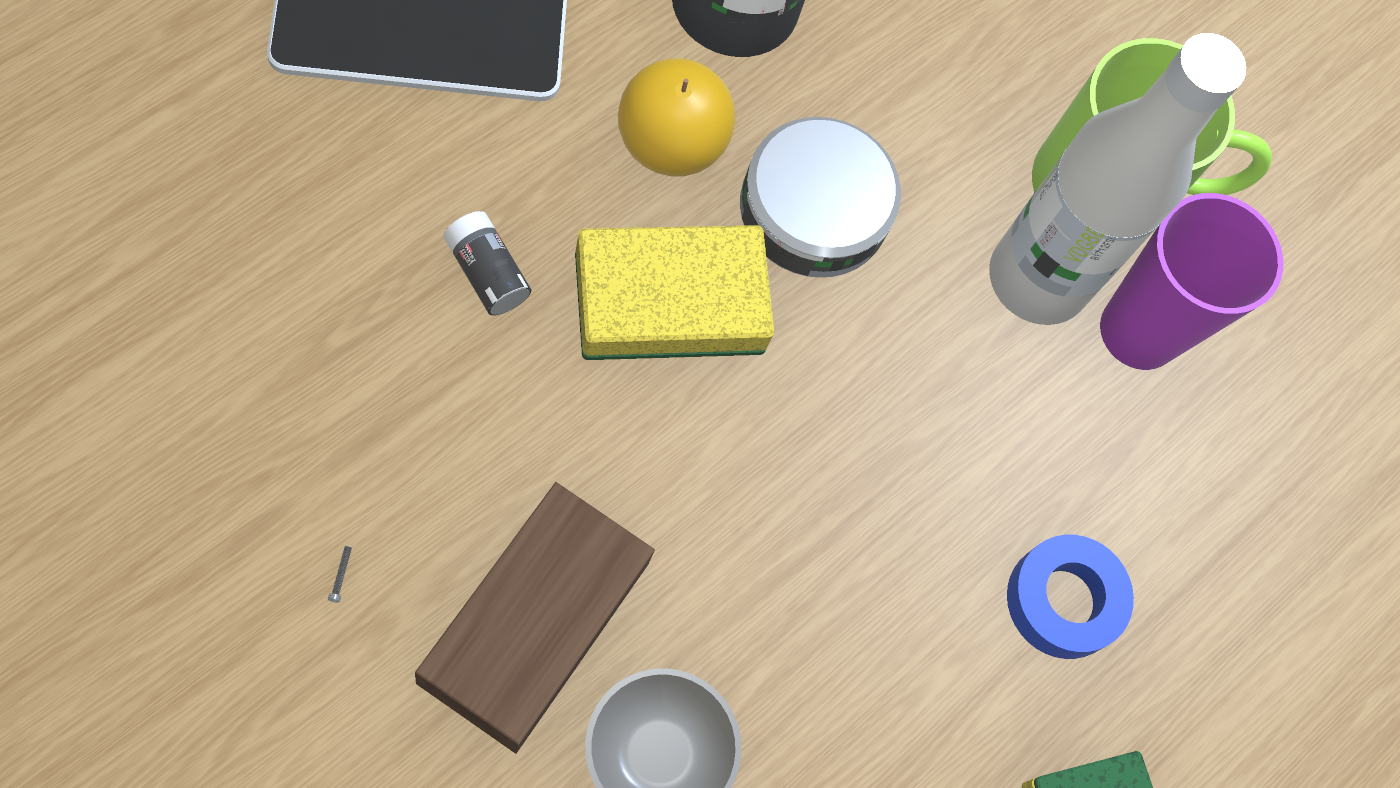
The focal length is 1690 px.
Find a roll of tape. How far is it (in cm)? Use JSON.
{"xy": [1097, 578], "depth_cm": 87.9}
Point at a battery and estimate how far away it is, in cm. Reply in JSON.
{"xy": [487, 263], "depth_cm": 88.0}
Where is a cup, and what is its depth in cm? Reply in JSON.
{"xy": [1206, 265], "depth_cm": 90.8}
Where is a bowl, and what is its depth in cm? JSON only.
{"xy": [663, 734], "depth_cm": 83.2}
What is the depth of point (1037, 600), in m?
0.87
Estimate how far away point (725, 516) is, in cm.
87.9
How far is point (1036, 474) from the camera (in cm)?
91.1
